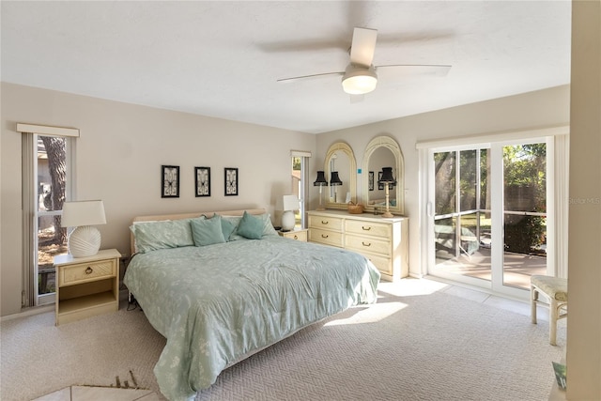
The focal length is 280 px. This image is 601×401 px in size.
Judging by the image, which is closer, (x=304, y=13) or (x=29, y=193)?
(x=304, y=13)

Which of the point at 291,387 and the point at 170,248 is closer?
the point at 291,387

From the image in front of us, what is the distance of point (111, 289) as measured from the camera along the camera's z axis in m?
3.50

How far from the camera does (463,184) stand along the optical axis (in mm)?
4043

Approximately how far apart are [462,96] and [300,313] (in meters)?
3.18

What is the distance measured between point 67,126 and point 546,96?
216 inches

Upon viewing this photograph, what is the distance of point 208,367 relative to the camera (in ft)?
5.99

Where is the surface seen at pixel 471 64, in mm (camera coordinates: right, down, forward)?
(1539, -1223, 2508)

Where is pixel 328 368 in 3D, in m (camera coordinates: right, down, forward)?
(0.22, 1.33, 2.21)

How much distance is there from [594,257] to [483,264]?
3.87m

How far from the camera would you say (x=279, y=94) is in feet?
10.9

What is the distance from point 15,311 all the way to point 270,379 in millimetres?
3009

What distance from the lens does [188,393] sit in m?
1.81

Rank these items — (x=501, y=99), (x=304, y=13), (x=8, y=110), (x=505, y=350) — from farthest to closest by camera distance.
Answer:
(x=501, y=99), (x=8, y=110), (x=505, y=350), (x=304, y=13)

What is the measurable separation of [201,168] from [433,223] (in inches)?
145

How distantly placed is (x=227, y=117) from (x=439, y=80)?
10.0 feet

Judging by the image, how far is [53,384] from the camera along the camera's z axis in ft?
6.63

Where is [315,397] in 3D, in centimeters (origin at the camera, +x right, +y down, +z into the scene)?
(11, 134, 190)

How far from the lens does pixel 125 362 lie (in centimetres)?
227

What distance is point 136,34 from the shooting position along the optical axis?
2008mm

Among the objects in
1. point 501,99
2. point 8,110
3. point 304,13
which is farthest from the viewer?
point 501,99

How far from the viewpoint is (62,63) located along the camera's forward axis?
2.49 metres

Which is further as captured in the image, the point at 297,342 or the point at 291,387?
the point at 297,342
